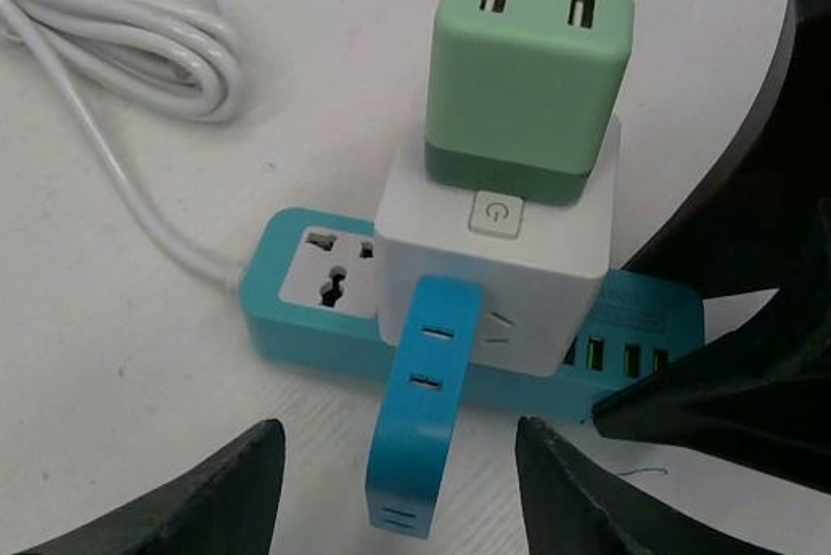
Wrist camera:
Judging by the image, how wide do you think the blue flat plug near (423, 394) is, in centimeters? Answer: 1.6 cm
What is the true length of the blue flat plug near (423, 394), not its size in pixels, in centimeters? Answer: 6.5 cm
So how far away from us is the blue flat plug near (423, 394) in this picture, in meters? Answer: 0.143 m
